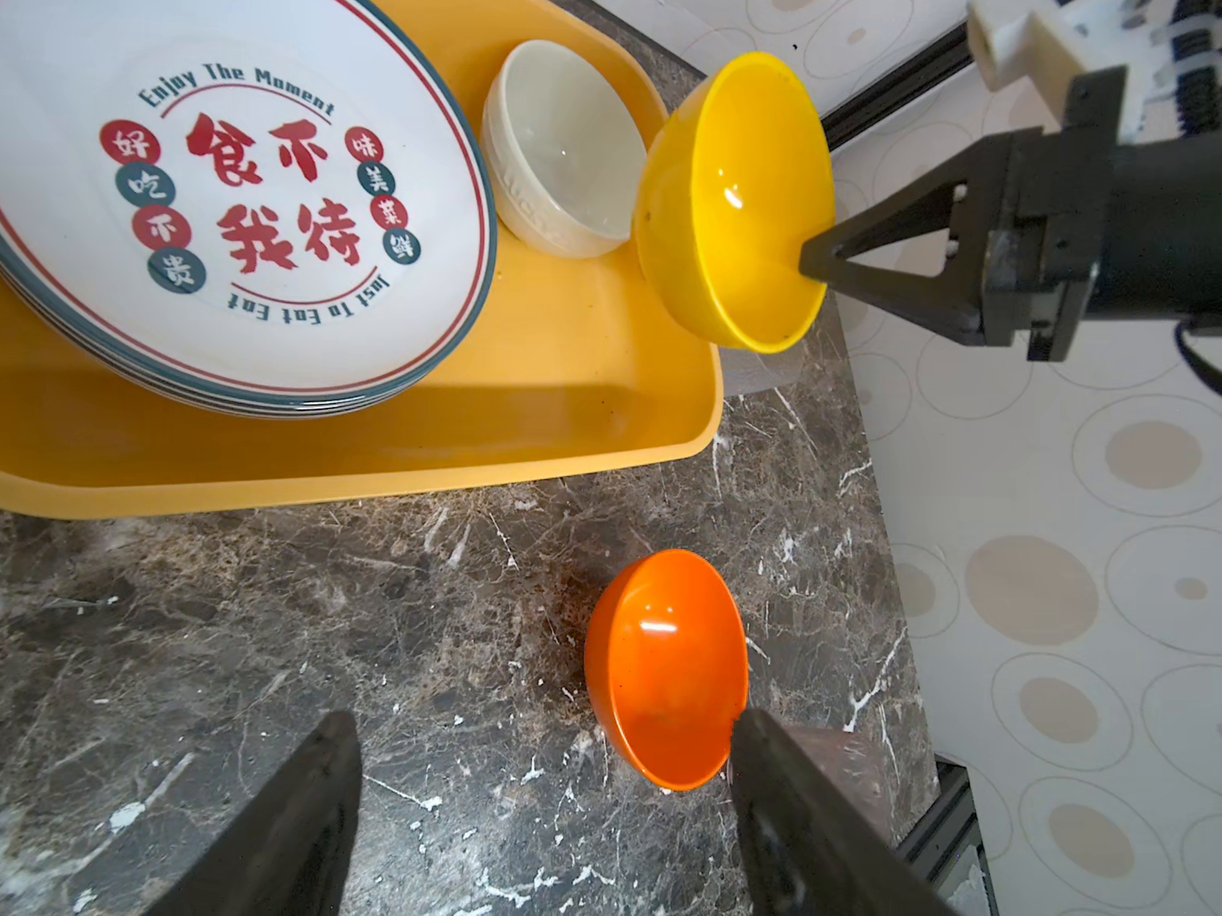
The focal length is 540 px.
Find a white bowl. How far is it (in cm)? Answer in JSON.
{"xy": [564, 149], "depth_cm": 35.8}
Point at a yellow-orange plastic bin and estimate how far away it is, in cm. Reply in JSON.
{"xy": [579, 384], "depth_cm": 35.4}
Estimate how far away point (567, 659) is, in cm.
31.2
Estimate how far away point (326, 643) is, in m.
0.237
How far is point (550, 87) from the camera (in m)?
0.326
